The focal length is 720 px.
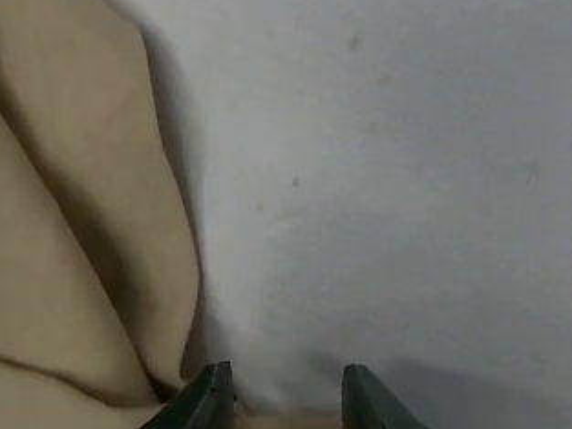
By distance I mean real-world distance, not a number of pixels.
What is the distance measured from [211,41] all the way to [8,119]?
0.057 meters

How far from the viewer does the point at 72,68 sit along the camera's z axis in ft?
0.562

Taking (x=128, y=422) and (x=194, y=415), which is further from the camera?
(x=128, y=422)

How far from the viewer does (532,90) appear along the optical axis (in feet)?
0.445

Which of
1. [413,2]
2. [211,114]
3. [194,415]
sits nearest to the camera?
[194,415]

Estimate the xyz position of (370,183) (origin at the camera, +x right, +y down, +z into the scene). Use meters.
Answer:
(0.018, -0.006, 0.153)

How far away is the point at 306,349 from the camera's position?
167 mm

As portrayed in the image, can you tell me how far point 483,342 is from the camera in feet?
0.490

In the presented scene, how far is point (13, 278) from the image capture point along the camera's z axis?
0.566 ft

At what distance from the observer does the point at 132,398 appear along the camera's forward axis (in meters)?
0.171

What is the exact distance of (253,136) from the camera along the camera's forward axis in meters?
0.161

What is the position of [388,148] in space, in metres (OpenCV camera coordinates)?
(0.021, -0.013, 0.149)

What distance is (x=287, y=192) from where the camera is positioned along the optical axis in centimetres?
16.1

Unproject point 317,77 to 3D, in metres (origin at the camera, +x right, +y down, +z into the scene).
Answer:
(0.006, -0.028, 0.152)

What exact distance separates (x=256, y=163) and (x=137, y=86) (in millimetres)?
32

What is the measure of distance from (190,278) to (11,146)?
0.175ft

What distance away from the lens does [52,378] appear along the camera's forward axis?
17.1 cm

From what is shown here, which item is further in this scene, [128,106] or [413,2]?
[128,106]

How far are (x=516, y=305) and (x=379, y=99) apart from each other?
50 millimetres

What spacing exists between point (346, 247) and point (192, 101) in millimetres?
48

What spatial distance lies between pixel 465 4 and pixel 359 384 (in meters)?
0.073

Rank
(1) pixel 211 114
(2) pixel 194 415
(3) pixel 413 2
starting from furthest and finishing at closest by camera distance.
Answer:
(1) pixel 211 114 → (3) pixel 413 2 → (2) pixel 194 415

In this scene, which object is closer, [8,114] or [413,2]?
[413,2]
